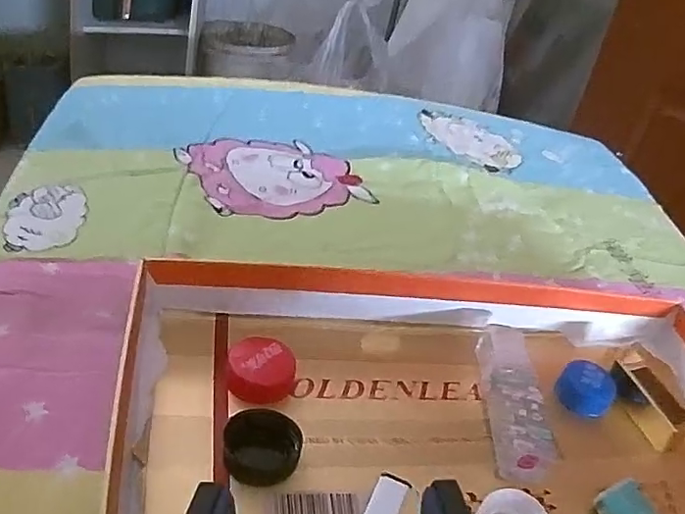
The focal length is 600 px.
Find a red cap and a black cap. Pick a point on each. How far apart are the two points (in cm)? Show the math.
Red cap: pixel (261, 367), depth ≈ 24.8 cm
Black cap: pixel (261, 446), depth ≈ 22.1 cm
Offset across the image ≈ 2.9 cm
Depth offset = 24.8 − 22.1 = 2.7 cm
Distance = √(offset across the image² + depth offset²) = √(2.9² + 2.7²) = 4.0 cm
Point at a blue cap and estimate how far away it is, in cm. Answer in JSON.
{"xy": [584, 385], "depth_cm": 27.4}
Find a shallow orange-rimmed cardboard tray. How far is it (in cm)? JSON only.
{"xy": [133, 401], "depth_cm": 22.5}
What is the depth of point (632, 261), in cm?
40.7
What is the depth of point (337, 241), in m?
0.347
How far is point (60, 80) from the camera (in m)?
1.435
